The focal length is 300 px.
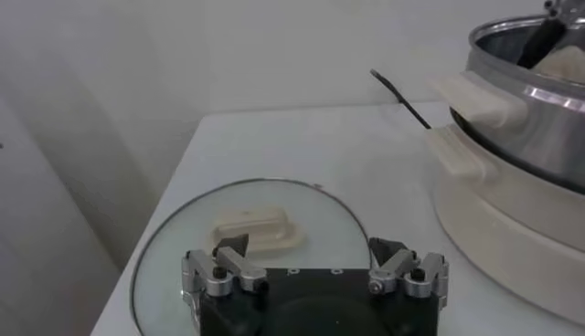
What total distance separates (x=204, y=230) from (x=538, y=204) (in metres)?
0.361

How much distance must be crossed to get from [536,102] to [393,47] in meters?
0.429

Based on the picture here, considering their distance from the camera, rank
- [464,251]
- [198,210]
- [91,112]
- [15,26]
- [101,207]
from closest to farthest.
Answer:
[464,251], [198,210], [15,26], [91,112], [101,207]

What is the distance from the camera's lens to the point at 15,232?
1.649 ft

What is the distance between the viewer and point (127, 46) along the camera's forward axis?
0.587 meters

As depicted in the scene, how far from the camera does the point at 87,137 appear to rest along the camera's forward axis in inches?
27.53

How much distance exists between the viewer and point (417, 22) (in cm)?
58.1

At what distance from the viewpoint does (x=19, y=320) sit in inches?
19.97

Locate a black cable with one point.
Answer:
(402, 99)

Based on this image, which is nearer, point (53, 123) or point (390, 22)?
point (390, 22)

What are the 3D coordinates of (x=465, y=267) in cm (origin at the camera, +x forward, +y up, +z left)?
(34.5, -11.3, -19.8)

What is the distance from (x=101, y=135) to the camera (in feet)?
2.288

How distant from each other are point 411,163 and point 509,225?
0.750 feet

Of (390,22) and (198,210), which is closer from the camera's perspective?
(198,210)

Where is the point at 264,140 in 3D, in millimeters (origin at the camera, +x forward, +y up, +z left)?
(577, 56, 56)

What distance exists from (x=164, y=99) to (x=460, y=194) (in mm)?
596

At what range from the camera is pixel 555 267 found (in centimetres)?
26.6

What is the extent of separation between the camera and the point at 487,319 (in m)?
0.297
